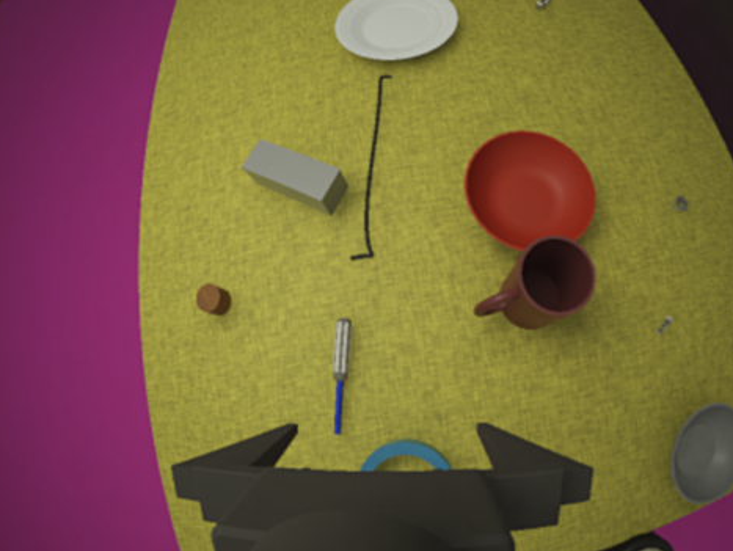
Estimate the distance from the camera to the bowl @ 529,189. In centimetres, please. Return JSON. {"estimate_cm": 43.6}
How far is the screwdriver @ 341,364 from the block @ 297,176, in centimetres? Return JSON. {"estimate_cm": 21.1}
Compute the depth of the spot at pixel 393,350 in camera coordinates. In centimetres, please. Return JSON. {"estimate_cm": 42.5}
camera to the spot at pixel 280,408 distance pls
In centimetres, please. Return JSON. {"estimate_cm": 43.1}
